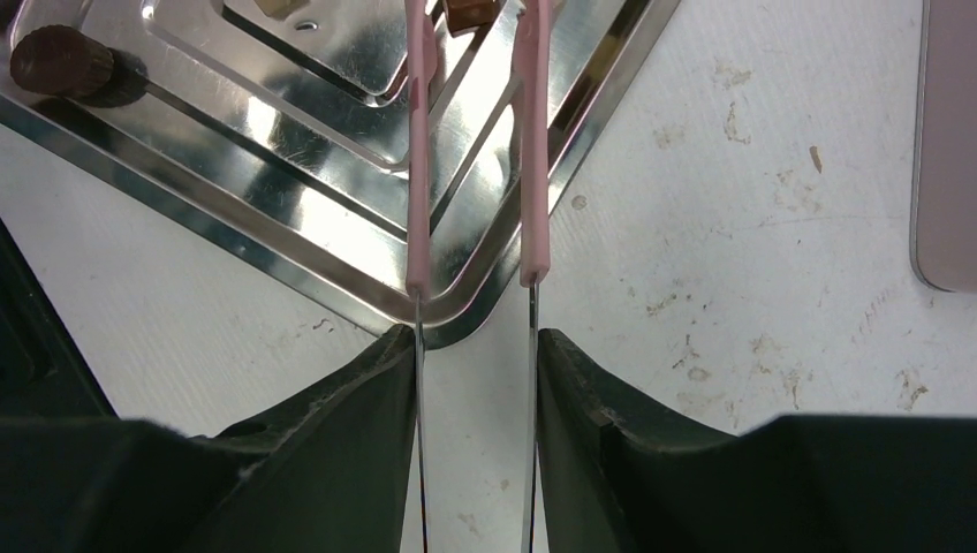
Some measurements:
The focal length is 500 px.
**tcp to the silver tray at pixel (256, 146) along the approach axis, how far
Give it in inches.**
4.1

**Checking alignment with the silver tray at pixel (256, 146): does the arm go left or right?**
left

